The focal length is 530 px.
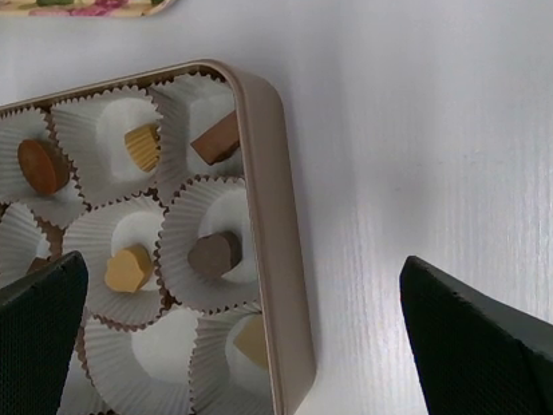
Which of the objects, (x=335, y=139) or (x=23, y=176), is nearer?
(x=335, y=139)

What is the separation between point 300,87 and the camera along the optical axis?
27.6cm

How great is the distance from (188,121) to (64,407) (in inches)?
7.36

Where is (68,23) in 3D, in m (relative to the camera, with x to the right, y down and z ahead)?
(-0.129, -0.114, 0.317)

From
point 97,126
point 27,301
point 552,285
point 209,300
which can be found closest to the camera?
point 27,301

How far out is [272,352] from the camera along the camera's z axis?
0.781ft

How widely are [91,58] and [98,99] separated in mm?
44

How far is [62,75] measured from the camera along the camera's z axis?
1.060 ft

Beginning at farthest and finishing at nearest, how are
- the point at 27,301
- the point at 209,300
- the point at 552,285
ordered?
1. the point at 209,300
2. the point at 552,285
3. the point at 27,301

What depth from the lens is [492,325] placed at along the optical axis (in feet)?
0.315

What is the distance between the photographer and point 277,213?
10.13 inches

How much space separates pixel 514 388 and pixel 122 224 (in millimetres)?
263

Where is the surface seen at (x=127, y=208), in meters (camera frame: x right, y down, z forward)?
(-0.084, 0.000, 0.294)

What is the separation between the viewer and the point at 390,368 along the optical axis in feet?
0.910

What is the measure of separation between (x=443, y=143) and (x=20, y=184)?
24.9 cm

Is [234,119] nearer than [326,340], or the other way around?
[234,119]

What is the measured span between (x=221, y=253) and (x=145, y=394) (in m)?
0.104

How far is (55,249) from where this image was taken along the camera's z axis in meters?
0.298

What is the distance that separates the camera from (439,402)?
12.1cm

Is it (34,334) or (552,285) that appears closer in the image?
(34,334)

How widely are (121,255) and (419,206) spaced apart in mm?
168

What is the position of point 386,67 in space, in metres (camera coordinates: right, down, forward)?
(0.054, -0.069, 0.262)

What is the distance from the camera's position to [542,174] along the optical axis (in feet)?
0.805
